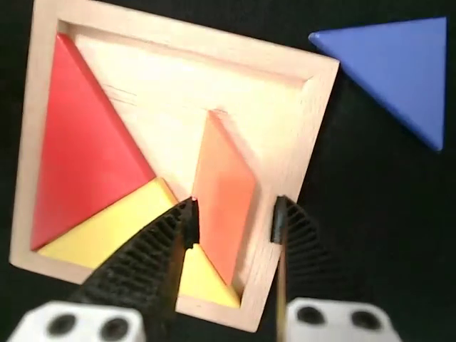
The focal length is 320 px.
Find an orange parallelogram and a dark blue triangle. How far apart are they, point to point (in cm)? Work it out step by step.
Orange parallelogram: at (224, 185), depth ≈ 14.4 cm
Dark blue triangle: at (399, 63), depth ≈ 12.7 cm
Offset across the image ≈ 8.4 cm
Depth offset = 14.4 − 12.7 = 1.7 cm
Total distance = √(offset across the image² + depth offset²) = √(8.4² + 1.7²) = 8.6 cm
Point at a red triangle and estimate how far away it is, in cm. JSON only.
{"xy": [78, 157], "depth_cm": 14.5}
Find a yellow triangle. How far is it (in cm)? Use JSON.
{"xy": [113, 228], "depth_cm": 15.0}
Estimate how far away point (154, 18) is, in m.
0.133
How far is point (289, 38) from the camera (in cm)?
13.1
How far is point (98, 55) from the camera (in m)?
0.139
